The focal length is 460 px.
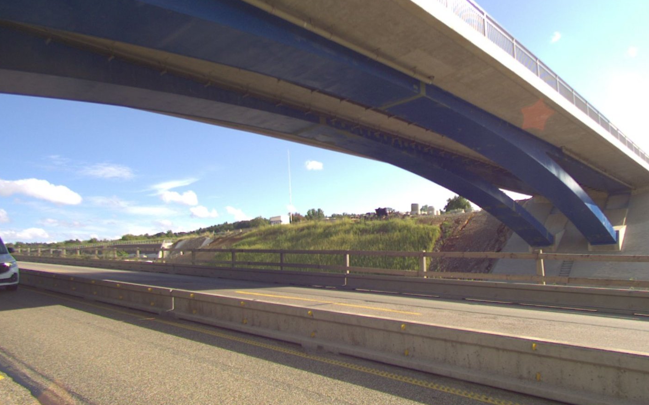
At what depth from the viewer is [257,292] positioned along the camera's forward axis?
13.7 m

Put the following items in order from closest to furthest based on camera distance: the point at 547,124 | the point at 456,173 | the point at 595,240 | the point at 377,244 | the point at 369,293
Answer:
the point at 369,293
the point at 547,124
the point at 456,173
the point at 595,240
the point at 377,244

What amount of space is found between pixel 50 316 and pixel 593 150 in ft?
97.7

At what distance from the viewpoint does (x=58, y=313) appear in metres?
9.75

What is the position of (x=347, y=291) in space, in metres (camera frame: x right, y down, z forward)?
(0.77, 2.82, 14.85)

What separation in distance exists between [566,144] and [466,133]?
9.57 meters

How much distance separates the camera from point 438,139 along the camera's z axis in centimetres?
2453

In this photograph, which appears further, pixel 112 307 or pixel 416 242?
pixel 416 242

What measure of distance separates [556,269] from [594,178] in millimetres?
7945

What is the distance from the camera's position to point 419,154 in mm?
25459

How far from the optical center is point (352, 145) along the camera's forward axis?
916 inches

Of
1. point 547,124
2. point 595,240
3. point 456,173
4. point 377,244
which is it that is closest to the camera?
point 547,124

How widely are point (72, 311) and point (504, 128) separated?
62.3ft

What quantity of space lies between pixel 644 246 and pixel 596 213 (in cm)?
737

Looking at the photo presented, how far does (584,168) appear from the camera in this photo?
31300 millimetres

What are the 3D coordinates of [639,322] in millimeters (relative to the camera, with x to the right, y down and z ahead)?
(6100, 2239, 8391)

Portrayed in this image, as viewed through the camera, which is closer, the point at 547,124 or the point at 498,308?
the point at 498,308

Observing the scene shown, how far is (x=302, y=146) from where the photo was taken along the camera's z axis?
25.4 meters

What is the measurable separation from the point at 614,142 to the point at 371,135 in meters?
16.2

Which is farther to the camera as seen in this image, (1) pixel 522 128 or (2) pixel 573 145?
(2) pixel 573 145

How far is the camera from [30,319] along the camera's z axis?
8.97 metres

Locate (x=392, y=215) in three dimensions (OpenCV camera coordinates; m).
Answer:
(9.99, 1.91, 65.77)

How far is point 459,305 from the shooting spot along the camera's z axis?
1051cm
